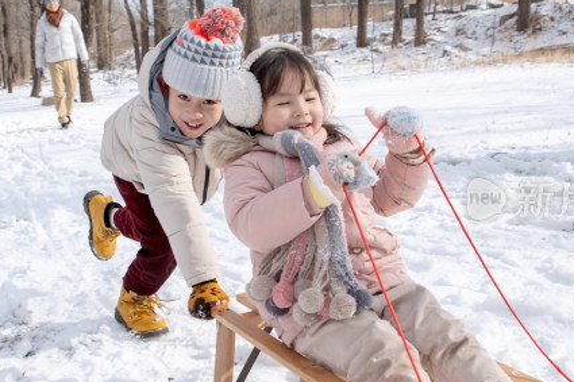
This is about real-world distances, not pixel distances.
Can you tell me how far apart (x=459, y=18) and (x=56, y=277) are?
26871 millimetres

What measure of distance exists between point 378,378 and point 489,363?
342 millimetres

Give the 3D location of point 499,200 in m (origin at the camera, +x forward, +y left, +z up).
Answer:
(2.00, -0.70, -0.03)

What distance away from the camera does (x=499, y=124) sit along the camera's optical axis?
20.9ft

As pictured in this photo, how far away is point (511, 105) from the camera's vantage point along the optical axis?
24.8ft

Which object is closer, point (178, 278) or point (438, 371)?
point (438, 371)

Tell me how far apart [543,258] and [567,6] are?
21.8m

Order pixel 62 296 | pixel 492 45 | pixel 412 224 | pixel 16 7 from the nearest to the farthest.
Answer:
pixel 62 296
pixel 412 224
pixel 492 45
pixel 16 7

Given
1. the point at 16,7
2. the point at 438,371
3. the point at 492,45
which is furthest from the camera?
the point at 16,7

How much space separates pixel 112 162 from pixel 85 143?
447cm

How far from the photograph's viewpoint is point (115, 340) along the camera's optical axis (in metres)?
2.62

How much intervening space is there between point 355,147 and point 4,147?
244 inches

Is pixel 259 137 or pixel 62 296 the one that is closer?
pixel 259 137

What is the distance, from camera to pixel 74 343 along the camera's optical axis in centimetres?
258

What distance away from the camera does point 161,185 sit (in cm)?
242

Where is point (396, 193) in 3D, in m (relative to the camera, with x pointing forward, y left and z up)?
(2.12, -0.39, -0.01)

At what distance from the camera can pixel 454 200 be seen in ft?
15.0

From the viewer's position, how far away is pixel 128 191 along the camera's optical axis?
279 cm

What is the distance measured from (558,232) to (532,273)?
714 millimetres

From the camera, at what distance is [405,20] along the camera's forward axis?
102ft

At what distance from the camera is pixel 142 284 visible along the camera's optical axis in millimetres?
2766

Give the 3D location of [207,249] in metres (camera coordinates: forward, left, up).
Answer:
(2.39, 0.34, -0.25)

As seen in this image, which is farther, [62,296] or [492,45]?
[492,45]
